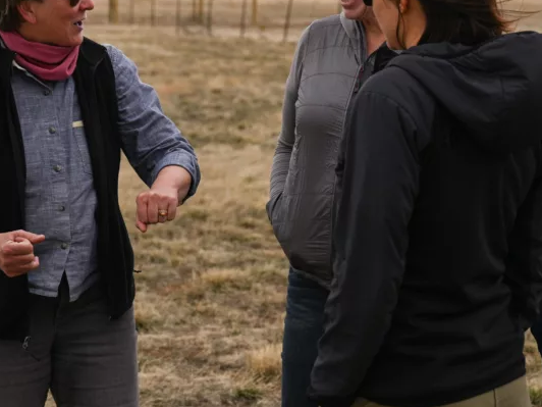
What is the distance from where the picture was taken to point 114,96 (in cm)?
278

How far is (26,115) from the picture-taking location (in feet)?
8.61

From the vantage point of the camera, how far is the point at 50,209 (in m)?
2.63

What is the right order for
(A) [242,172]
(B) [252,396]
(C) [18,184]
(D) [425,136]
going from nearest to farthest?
(D) [425,136]
(C) [18,184]
(B) [252,396]
(A) [242,172]

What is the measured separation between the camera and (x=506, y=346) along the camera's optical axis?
219cm

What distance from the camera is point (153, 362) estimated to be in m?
5.70

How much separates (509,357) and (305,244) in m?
0.71

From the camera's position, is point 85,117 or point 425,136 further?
point 85,117

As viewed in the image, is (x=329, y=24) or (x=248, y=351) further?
(x=248, y=351)

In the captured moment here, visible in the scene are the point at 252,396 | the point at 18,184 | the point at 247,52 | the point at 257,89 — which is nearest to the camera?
the point at 18,184

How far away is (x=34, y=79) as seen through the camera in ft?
8.66

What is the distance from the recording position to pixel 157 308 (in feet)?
22.0

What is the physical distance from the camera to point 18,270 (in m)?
2.40

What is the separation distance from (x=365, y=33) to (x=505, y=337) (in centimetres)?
93

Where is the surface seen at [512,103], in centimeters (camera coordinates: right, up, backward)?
(39, 16, -205)

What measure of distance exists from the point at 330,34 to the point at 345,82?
0.46 ft

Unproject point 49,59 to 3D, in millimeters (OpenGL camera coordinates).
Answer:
(-474, 308, -2625)

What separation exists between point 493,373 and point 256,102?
1453 centimetres

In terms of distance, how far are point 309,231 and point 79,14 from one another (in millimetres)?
696

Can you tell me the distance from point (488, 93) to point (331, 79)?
84 centimetres

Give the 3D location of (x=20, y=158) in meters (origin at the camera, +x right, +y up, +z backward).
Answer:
(-0.53, 0.09, -2.59)

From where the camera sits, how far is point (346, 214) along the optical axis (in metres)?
2.04

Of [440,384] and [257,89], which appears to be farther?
[257,89]
